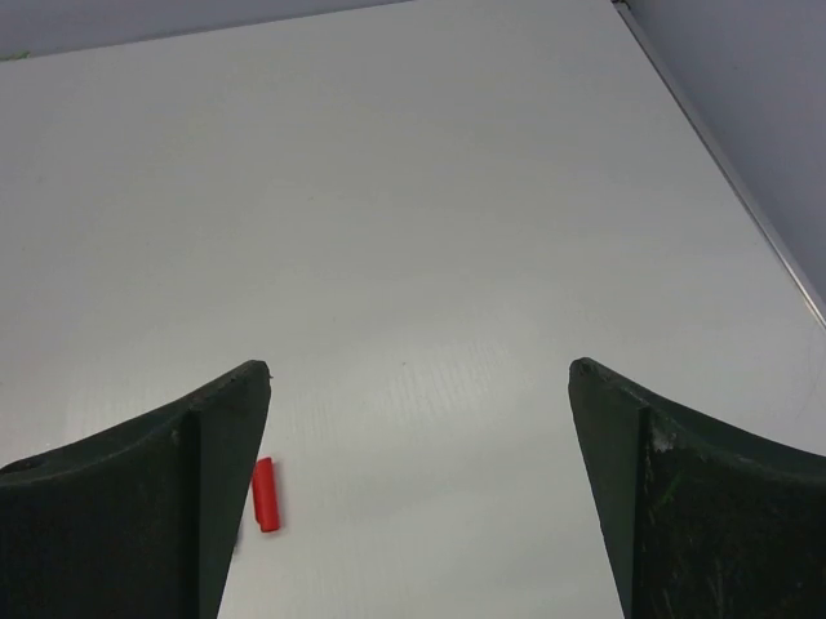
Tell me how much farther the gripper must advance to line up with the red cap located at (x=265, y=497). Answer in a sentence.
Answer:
Along the gripper's pointing direction, the red cap located at (x=265, y=497) lies ahead of the fingertips by 2.2 cm.
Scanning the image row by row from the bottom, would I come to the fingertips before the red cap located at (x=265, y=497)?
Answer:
No.
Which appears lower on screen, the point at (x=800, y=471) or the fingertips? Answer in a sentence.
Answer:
The point at (x=800, y=471) is lower in the image.
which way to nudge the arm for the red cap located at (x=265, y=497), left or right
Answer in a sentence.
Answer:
In the photo, the red cap located at (x=265, y=497) is found to the left of the gripper.
